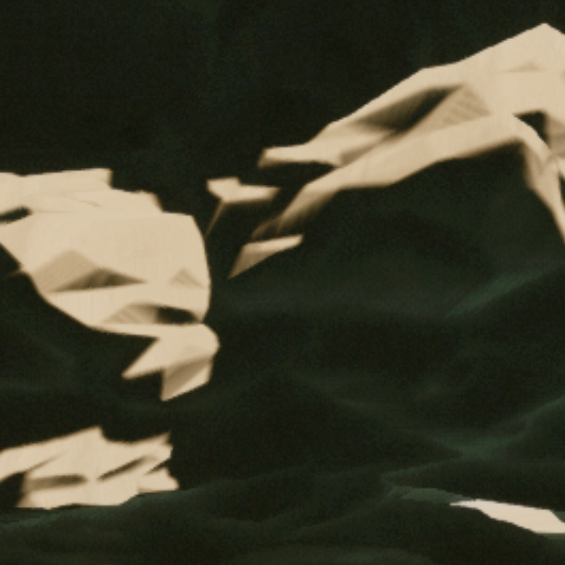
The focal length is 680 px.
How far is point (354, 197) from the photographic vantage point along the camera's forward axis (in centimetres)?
1150

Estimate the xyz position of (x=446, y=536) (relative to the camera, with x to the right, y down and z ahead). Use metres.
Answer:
(4.62, 7.15, 18.22)

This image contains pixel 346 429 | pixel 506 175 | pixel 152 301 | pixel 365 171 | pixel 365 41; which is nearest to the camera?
pixel 506 175

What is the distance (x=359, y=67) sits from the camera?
13.5 m

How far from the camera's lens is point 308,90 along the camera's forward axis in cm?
1419

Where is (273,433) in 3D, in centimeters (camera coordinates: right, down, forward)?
(-18, 340, 1471)

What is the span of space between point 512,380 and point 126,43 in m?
11.7

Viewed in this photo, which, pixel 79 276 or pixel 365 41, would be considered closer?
pixel 79 276

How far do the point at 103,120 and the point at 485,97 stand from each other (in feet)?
29.6

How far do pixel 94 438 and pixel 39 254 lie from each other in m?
3.67

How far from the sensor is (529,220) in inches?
455

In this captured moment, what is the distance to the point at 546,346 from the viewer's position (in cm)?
1337

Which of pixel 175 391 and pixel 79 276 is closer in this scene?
pixel 79 276

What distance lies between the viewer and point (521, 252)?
12.2 m

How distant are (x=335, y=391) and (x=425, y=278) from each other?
4.38 metres

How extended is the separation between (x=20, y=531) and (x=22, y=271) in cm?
643

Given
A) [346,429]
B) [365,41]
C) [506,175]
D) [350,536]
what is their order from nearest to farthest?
1. [506,175]
2. [365,41]
3. [346,429]
4. [350,536]

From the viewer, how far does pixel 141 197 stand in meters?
13.7

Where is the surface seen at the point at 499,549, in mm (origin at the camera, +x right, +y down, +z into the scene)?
(5971, 7325, 17705)

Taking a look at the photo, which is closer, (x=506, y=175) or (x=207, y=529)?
(x=506, y=175)

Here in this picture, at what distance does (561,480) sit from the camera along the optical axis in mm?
17644

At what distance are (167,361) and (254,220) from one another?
3.12m

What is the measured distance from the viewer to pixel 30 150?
580 inches
